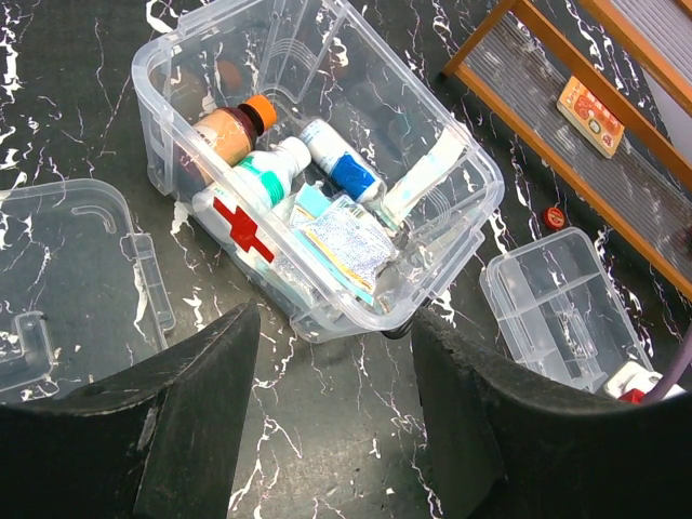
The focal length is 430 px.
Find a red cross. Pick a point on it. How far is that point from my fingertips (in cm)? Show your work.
Where the fingertips would meet: at (333, 316), depth ≈ 14.9 cm
Red cross: at (243, 227), depth ≈ 28.5 cm
Forward = object depth − fingertip depth = 28.5 − 14.9 = 13.6 cm
Right of the fingertips ≈ -6.2 cm
Down from the fingertips ≈ -4.2 cm
Distance = √(forward² + right² + down²) = √(13.6² + (-6.2)² + (-4.2)²) = 15.5 cm
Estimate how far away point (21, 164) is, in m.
0.30
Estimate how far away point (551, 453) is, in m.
0.05
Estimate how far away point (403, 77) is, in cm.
30.0
